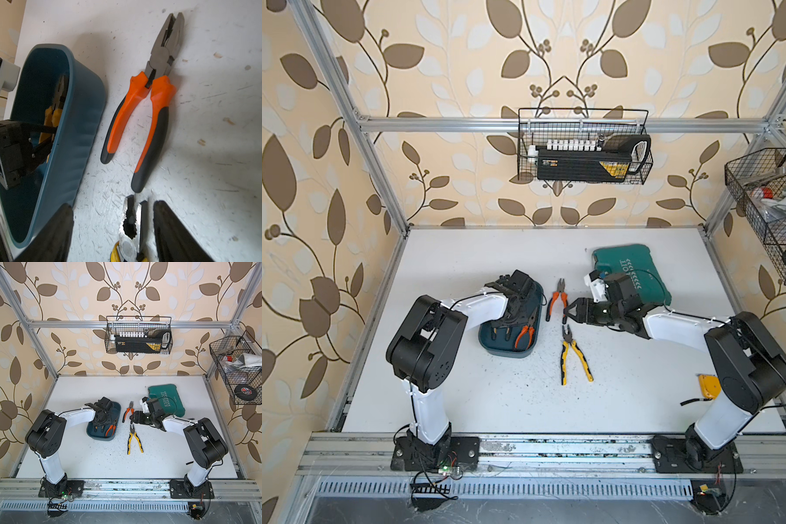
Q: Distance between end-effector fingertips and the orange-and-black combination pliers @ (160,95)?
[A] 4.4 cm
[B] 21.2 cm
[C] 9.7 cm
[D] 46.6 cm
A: [C]
